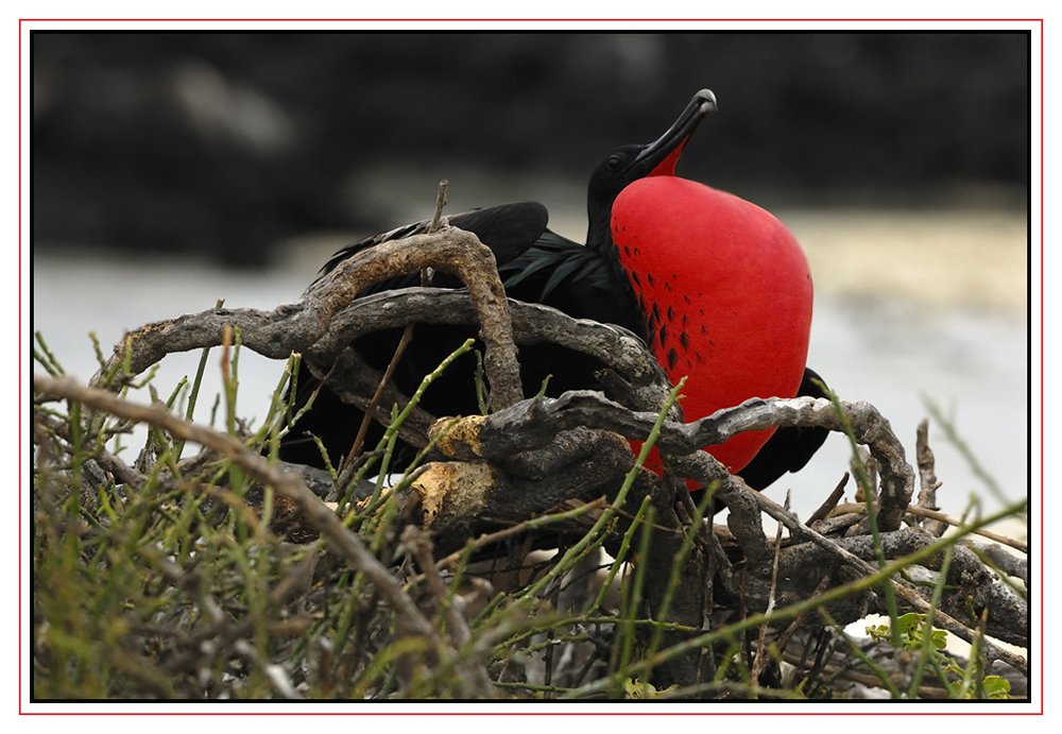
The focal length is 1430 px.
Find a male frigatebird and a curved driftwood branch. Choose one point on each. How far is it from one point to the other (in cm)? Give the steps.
Male frigatebird: at (638, 286), depth ≈ 138.1 cm
Curved driftwood branch: at (336, 297), depth ≈ 131.8 cm
Difference across the image ≈ 28.4 cm
Depth difference = 138.1 - 131.8 = 6.3 cm
Distance = sqrt(difference across the image^2 + depth difference^2) = sqrt(28.4^2 + 6.3^2) = 29.1 cm
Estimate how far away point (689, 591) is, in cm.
133.6
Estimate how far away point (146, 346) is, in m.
1.304
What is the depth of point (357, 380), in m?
1.405
